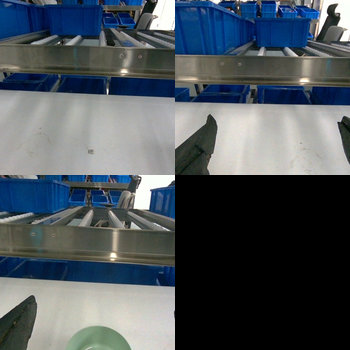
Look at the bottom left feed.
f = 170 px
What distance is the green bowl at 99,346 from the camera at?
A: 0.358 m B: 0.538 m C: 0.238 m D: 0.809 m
A

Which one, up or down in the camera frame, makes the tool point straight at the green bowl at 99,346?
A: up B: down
B

